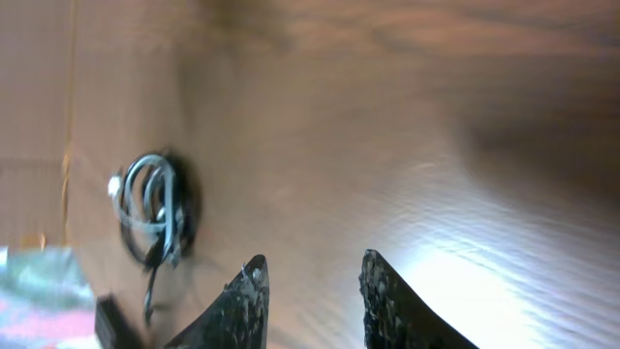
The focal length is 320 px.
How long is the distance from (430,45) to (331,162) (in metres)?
0.081

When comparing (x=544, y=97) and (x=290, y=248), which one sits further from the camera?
(x=290, y=248)

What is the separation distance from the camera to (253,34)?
0.240 m

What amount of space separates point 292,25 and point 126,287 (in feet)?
1.444

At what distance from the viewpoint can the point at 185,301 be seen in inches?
12.74

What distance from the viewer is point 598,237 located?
0.109 m

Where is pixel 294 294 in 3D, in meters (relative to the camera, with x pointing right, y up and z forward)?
(-0.008, -0.082, 0.213)

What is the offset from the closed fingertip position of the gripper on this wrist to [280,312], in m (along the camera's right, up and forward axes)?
(-0.019, -0.064, 0.128)

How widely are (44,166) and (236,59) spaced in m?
0.709

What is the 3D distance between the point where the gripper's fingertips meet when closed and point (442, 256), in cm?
8.1

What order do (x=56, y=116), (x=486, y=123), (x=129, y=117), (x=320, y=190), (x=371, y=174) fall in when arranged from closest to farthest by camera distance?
(x=486, y=123) < (x=371, y=174) < (x=320, y=190) < (x=129, y=117) < (x=56, y=116)

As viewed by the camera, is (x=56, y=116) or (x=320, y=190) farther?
(x=56, y=116)

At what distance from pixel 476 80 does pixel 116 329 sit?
1.735 feet

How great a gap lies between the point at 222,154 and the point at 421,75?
0.179m

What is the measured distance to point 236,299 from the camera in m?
0.071

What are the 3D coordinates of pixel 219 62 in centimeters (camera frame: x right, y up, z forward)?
(-7.6, 9.6, 27.3)

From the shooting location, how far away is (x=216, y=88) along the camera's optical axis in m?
0.276

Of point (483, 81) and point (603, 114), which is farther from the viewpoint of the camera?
point (483, 81)

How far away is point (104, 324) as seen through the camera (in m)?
0.460

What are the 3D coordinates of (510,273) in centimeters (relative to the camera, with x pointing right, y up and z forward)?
(8.3, -4.1, 12.7)

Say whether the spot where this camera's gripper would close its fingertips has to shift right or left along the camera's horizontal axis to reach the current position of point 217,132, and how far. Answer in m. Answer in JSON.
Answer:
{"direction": "left", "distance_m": 0.078}

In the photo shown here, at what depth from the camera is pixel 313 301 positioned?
0.201 metres

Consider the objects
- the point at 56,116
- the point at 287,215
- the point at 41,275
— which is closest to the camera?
the point at 287,215

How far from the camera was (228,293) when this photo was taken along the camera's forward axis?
2.92 inches

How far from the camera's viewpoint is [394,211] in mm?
162

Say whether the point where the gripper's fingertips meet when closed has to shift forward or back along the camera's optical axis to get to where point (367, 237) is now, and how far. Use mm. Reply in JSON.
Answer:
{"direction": "forward", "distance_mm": 79}

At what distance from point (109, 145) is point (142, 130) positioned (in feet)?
0.473
